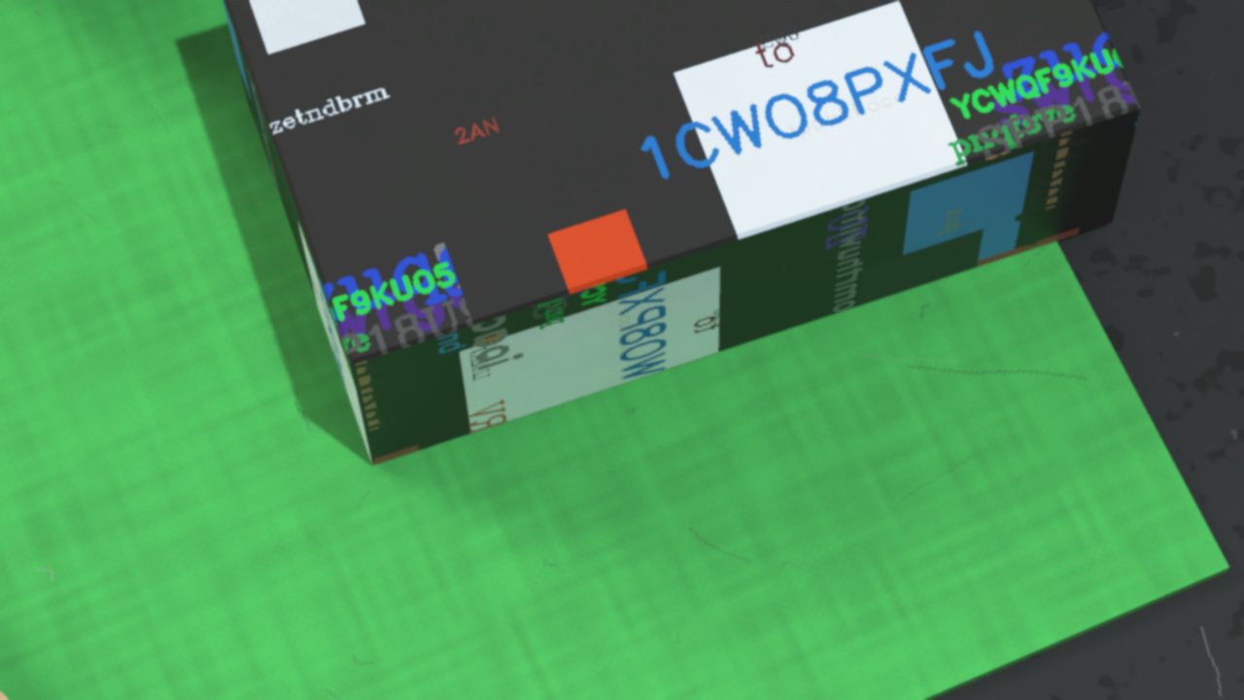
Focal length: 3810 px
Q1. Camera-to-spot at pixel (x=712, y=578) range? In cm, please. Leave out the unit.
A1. 78.5

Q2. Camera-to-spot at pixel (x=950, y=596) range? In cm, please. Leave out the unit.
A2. 78.3

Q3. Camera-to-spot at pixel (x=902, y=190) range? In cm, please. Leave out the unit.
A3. 75.8

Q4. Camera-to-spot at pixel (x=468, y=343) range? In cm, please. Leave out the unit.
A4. 75.3

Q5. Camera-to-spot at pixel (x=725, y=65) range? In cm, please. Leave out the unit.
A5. 76.6

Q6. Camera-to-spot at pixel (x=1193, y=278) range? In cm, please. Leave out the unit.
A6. 81.1

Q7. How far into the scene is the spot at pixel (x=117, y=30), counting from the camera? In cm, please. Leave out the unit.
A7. 83.5

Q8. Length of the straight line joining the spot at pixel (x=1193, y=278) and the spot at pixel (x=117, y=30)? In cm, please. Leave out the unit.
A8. 24.0

